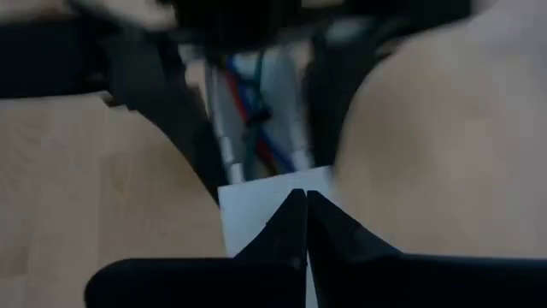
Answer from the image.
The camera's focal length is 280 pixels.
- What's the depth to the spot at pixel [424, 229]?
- Its depth is about 16.5 cm.
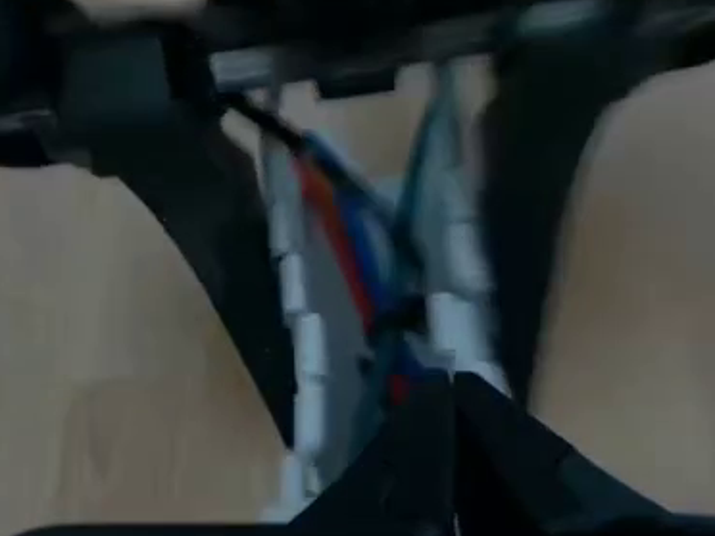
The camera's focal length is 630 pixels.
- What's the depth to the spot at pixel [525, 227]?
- Its depth is about 13.0 cm.
